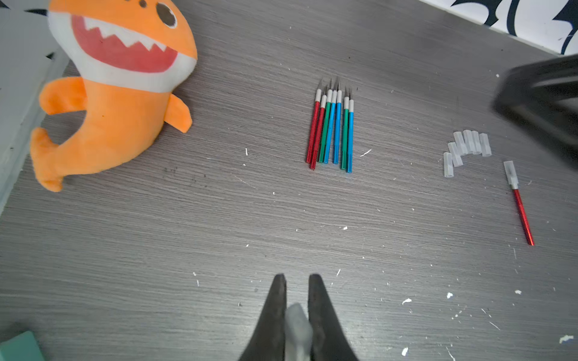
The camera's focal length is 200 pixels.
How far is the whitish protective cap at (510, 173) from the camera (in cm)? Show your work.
Real size ≈ 4.9 cm
Opposite edges: (507, 161), (515, 188)
Size in pixels = √((515 − 507)² + (188 − 161)²) = 28 px
Depth = focal length × real size ÷ size in pixels = 200 × 4.9 ÷ 28 = 35.0 cm
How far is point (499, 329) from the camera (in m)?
0.313
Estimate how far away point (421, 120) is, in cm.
36.0
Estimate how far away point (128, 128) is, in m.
0.220
